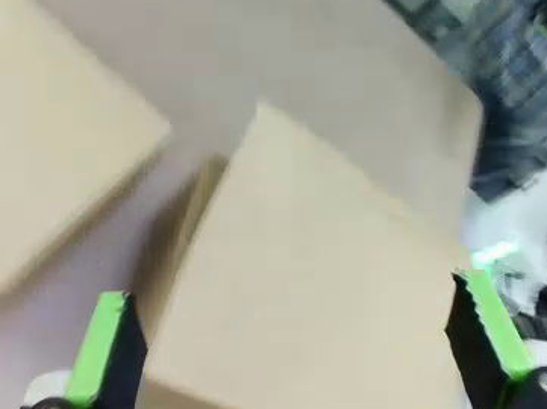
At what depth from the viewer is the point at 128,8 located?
0.56m

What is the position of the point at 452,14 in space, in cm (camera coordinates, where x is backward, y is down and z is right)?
(-172.1, -63.6, 61.1)

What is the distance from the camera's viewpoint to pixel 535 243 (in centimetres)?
89.5

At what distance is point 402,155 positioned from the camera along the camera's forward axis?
2.351ft

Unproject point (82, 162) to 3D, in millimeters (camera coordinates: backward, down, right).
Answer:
(-317, -24, -115)

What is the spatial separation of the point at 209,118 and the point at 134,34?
4.84 inches

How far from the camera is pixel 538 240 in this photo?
89.1cm

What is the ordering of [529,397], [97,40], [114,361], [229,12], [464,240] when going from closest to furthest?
[529,397]
[114,361]
[97,40]
[229,12]
[464,240]

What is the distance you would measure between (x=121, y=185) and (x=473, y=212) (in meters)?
0.80

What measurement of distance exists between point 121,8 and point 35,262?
0.37m

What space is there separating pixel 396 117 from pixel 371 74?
76 mm

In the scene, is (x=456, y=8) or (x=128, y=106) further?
(x=456, y=8)

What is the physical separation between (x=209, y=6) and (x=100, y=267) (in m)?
0.39

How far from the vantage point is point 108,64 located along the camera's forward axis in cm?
49.7

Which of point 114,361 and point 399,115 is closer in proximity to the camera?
point 114,361

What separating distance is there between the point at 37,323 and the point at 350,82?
1.769 feet

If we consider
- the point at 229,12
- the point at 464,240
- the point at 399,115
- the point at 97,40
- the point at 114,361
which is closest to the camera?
the point at 114,361

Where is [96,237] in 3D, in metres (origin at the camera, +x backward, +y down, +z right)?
(-0.399, 0.026, -0.133)

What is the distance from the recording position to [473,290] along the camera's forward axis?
0.12 meters

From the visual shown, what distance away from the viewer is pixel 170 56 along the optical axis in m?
0.55

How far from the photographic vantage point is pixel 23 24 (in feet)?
1.13

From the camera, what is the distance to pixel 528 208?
882mm

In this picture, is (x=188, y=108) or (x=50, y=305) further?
(x=188, y=108)
